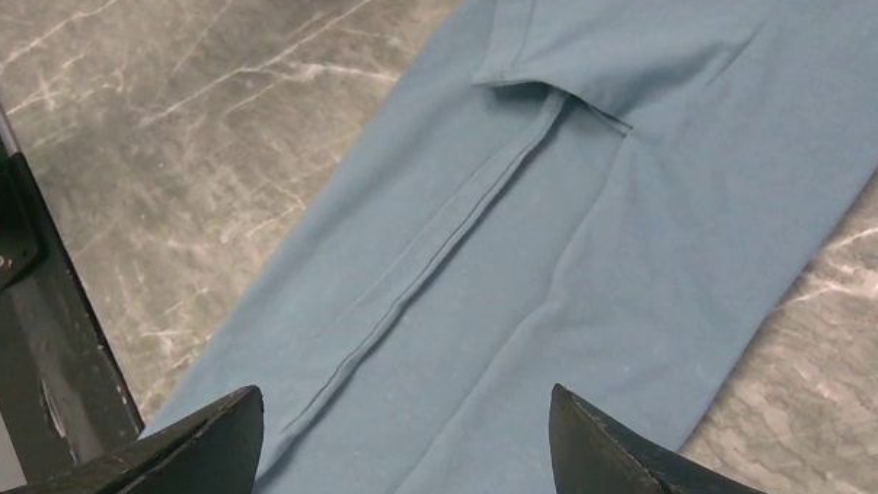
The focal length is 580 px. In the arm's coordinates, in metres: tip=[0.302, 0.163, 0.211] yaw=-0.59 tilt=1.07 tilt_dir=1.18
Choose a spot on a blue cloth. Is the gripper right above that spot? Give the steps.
Blue cloth: at (602, 172)
Where the gripper would land: (534, 413)
Error right in the picture ~ 0.045 m
Error up in the picture ~ 0.141 m
Picture right, in the arm's axes = (cos(yaw), sin(yaw)) = (cos(-0.59), sin(-0.59)) = (0.831, -0.556)
Picture up, in the arm's axes = (-sin(yaw), cos(yaw)) = (0.556, 0.831)
Move = error right * picture right + error up * picture up = 0.045 * (0.831, -0.556) + 0.141 * (0.556, 0.831) = (0.116, 0.092) m
Target = tip + move = (0.302, 0.163) + (0.116, 0.092) = (0.418, 0.255) m
Distance to move = sqrt(0.116**2 + 0.092**2) = 0.148 m
Lined up (within 0.02 m)? 0.148 >= 0.02, so no
